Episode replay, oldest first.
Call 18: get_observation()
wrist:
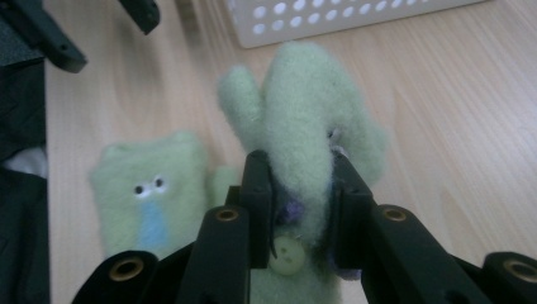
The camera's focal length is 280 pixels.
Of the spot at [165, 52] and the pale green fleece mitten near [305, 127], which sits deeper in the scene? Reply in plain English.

The more distant is the spot at [165, 52].

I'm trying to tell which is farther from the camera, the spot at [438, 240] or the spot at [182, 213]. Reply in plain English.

The spot at [438, 240] lies farther out.

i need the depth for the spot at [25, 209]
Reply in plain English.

Close to 24.9 centimeters.

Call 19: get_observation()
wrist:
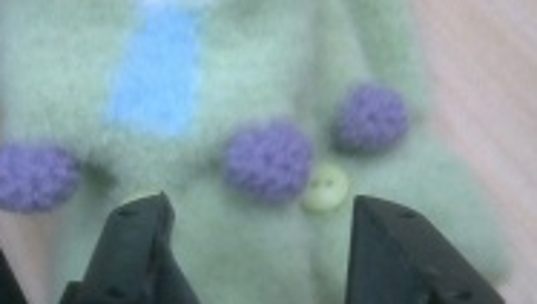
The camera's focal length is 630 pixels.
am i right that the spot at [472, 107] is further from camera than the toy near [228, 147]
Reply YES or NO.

YES

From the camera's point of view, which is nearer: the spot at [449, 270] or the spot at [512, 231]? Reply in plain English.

The spot at [449, 270] is nearer.

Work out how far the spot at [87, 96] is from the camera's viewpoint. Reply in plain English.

Close to 12.2 centimeters.

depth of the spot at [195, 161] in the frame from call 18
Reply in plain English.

I'd estimate 16.4 centimeters.

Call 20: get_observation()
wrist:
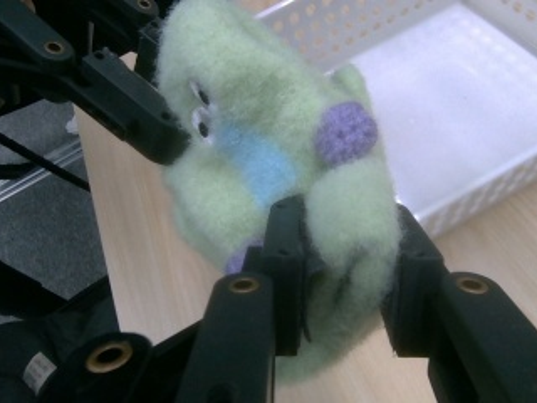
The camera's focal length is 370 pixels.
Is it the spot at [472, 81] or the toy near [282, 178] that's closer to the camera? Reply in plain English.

That's the toy near [282, 178].

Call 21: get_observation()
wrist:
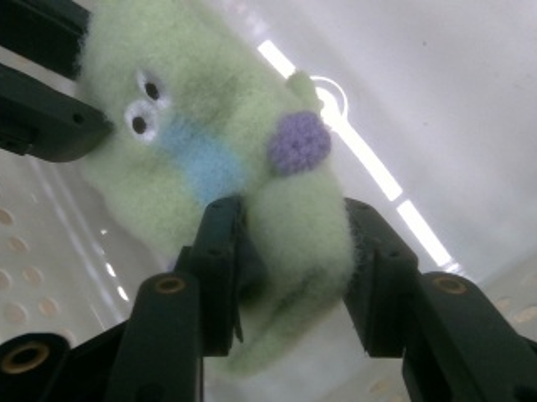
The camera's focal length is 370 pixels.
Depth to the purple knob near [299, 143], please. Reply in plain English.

About 9.6 centimeters from the camera.

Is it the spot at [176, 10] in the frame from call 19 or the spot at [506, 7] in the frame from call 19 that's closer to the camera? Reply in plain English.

The spot at [176, 10] in the frame from call 19, by the look of it.

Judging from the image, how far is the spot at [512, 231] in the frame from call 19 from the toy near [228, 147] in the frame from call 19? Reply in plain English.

About 6.9 centimeters.

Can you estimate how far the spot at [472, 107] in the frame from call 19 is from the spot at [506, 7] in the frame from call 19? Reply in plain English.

Best guess: 3.1 centimeters.

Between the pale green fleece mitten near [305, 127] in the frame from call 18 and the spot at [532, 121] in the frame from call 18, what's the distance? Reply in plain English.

Somewhere around 24.2 centimeters.

